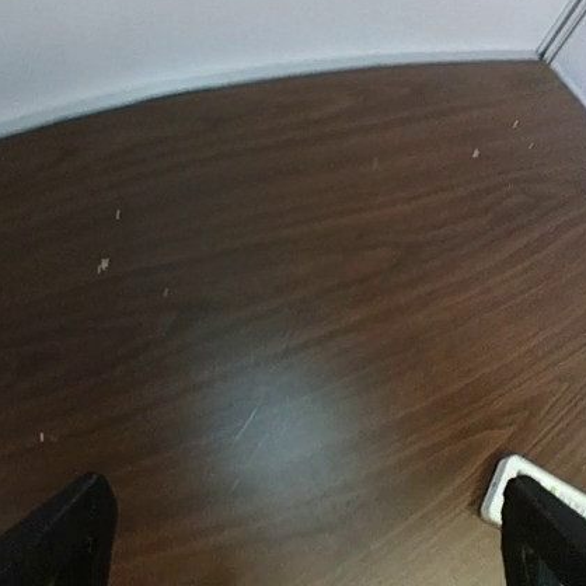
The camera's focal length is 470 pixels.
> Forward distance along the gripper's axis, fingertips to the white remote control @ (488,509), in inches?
5.7 inches
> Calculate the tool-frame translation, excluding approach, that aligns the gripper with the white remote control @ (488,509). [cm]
Right: 14.3 centimetres / down: 21.7 centimetres
